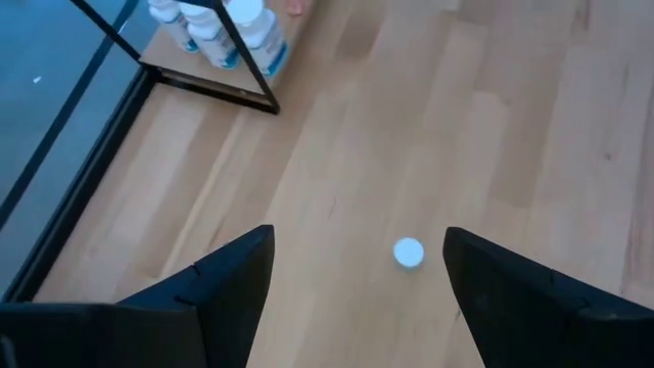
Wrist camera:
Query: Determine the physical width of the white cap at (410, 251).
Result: It's about 0.03 m across.
